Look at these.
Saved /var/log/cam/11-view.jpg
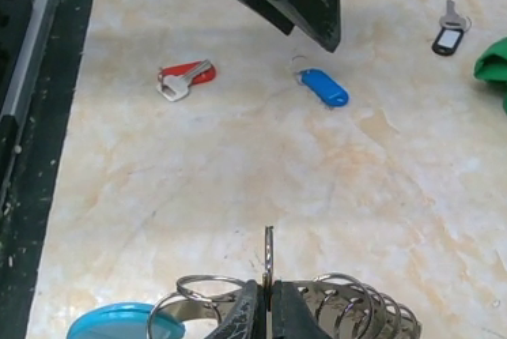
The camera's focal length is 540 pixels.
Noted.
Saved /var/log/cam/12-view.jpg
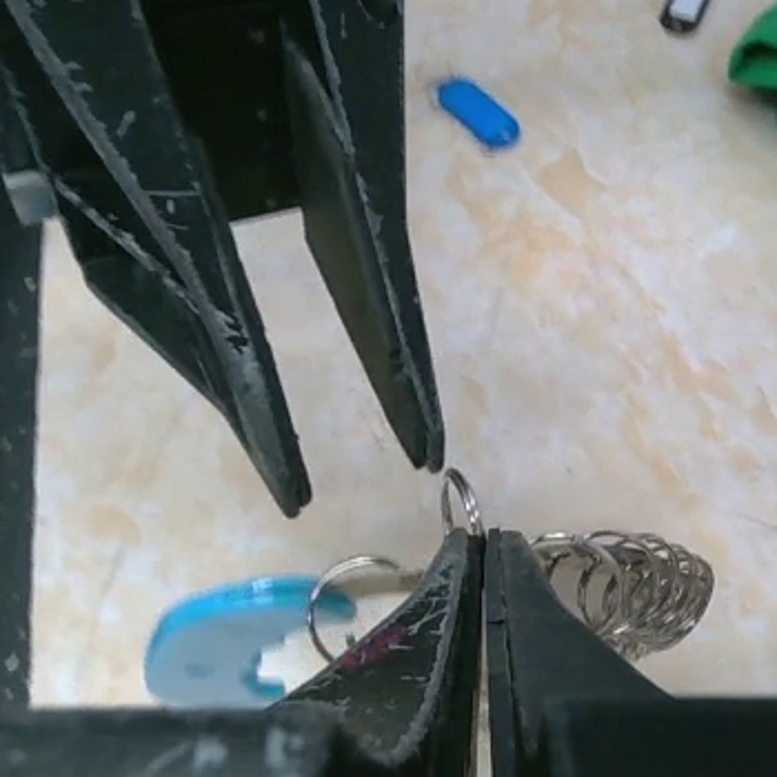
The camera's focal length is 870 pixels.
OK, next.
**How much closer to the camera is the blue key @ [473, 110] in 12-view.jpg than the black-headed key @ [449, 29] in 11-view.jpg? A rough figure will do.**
3 inches.

